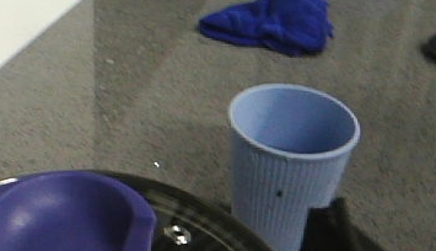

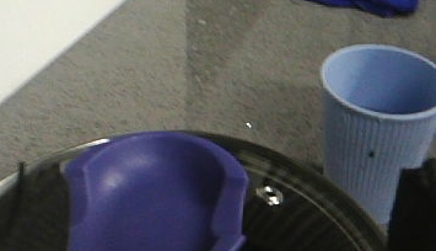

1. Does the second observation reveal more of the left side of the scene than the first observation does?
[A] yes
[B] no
[A] yes
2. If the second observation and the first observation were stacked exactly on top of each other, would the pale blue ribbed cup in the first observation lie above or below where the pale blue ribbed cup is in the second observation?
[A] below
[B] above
[A] below
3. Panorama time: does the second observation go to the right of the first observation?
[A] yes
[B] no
[B] no
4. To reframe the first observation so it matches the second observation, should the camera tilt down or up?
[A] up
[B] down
[B] down
